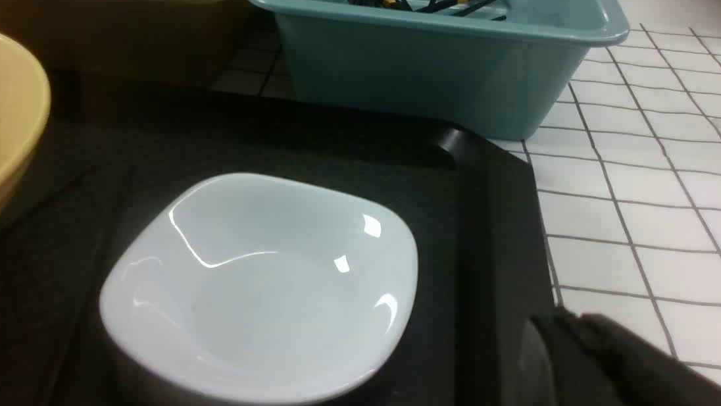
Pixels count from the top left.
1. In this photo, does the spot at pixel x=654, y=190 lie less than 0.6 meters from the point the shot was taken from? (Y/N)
Y
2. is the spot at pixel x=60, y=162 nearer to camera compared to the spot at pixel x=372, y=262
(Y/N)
N
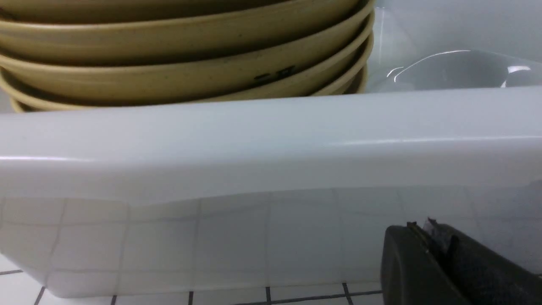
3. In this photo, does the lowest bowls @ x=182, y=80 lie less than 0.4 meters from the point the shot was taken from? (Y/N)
Y
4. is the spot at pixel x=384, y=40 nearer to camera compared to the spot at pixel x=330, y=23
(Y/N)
N
